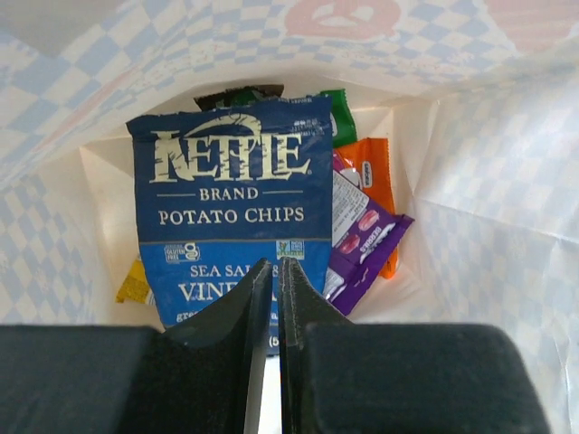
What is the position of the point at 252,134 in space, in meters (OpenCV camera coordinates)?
(-0.027, -0.060, 0.241)

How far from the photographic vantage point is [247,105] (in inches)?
9.36

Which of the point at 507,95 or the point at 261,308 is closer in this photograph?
the point at 261,308

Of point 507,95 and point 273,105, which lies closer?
point 507,95

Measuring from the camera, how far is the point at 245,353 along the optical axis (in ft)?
0.265

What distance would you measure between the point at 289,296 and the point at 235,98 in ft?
0.593

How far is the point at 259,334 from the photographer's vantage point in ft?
0.360

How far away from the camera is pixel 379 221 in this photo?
0.932 feet

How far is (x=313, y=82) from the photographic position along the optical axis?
0.243 metres

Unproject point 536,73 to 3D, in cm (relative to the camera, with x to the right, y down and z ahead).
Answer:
(11.6, -7.0, 16.6)

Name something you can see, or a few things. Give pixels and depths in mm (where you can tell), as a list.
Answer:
- paper bag (507, 181)
- chips bag (231, 208): 253 mm
- yellow packet (133, 285)
- orange-red logo (339, 14): 146 mm
- green packet (339, 117): 280 mm
- orange packet (375, 175): 290 mm

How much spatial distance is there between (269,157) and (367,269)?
12.6cm

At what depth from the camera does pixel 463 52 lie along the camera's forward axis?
17.0cm

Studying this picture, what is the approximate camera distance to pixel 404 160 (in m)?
0.290

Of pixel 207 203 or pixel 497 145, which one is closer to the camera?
pixel 497 145

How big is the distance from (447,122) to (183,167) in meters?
0.182

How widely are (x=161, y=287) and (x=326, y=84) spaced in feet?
0.630

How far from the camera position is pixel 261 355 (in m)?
0.118
